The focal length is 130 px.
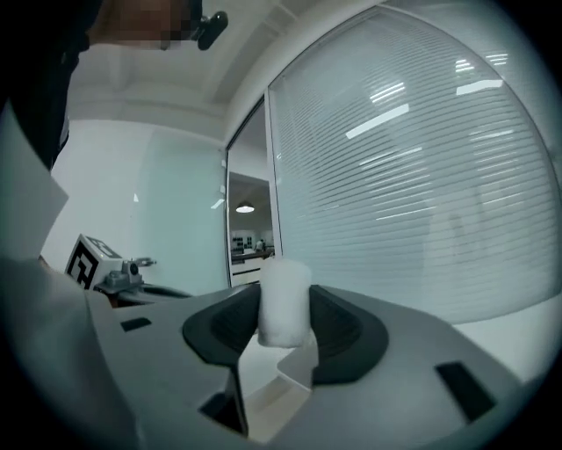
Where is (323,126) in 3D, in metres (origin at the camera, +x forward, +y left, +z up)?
(0.475, -0.166, 0.408)

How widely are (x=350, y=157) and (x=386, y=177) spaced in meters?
0.142

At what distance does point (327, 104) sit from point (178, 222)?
139.1 cm

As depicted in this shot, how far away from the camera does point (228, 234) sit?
1373mm

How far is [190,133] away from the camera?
1.169 meters

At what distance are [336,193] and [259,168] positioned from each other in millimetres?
1856

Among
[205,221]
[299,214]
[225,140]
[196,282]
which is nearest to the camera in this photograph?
[299,214]

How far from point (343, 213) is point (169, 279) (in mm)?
1377

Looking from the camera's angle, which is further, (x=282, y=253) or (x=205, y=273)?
(x=205, y=273)

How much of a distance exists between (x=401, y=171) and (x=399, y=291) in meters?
0.339

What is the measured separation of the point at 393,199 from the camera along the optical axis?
30.9 cm

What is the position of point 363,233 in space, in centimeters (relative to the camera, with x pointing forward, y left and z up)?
(37.7, -24.6, -3.3)

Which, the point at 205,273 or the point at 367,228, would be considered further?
the point at 205,273

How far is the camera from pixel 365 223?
14.65 inches

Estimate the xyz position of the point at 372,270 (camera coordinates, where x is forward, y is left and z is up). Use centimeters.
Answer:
(34.8, -27.0, -14.5)

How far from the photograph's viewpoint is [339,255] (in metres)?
0.435

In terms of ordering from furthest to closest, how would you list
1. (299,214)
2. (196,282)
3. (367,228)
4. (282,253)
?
(196,282) → (282,253) → (299,214) → (367,228)

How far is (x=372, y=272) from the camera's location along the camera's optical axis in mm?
347

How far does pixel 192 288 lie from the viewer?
3.288 ft

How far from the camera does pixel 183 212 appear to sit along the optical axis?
106.4 centimetres

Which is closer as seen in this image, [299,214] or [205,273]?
[299,214]

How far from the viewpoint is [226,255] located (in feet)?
4.297

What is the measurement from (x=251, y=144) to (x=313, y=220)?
1.975 m
